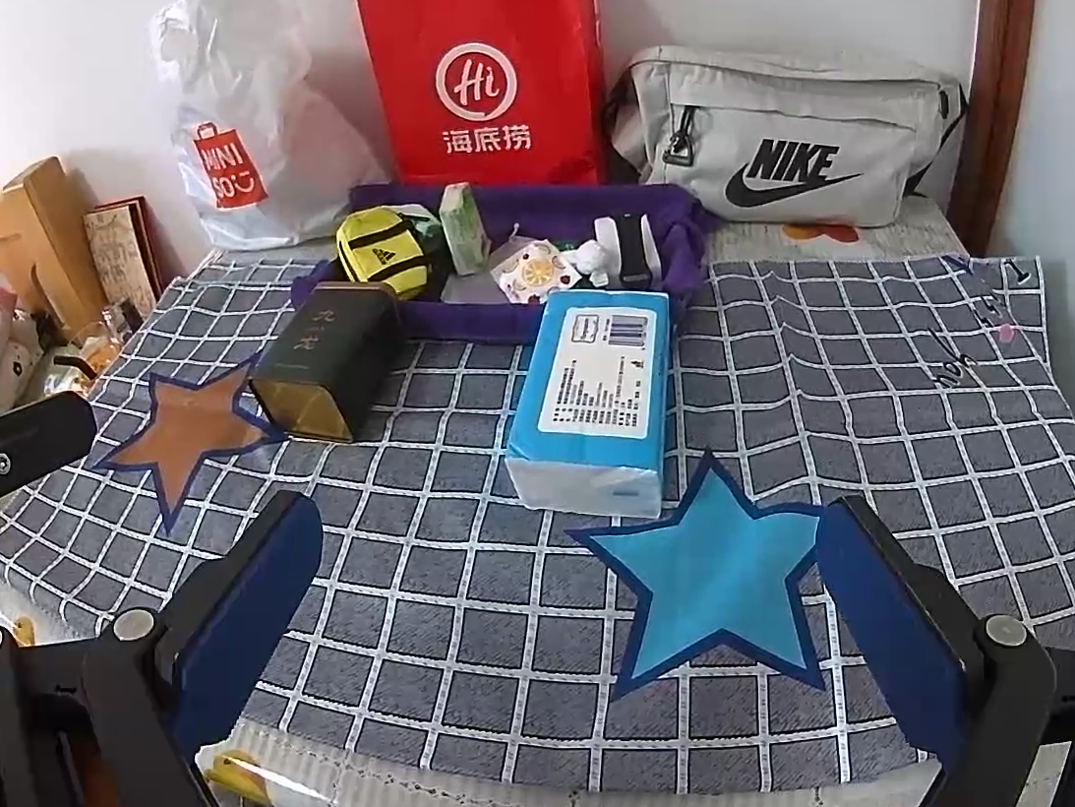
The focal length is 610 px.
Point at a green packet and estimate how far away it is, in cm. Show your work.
Pixel: (466, 225)
Opposite edges: (451, 185), (477, 274)
Apparent size = sqrt((477 - 451)^2 + (274 - 185)^2) = 93 px
Actual size: about 8.8 cm
Depth = focal length * actual size / apparent size = 610 * 8.8 / 93 = 57.7 cm
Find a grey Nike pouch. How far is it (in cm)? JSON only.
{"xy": [794, 140], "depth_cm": 55.8}
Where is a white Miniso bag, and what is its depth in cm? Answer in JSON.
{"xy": [238, 129], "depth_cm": 53.5}
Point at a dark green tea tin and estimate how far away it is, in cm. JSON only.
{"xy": [328, 360], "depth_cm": 41.2}
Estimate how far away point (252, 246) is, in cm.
66.4
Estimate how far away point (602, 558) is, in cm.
34.1
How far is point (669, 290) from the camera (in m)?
0.485
